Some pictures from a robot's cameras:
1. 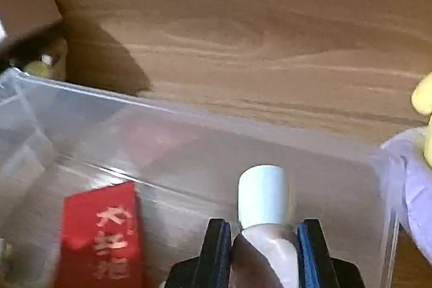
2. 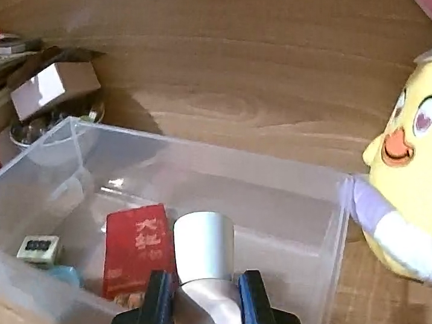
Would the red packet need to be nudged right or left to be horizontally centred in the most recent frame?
right
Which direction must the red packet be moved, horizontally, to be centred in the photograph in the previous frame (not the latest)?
right
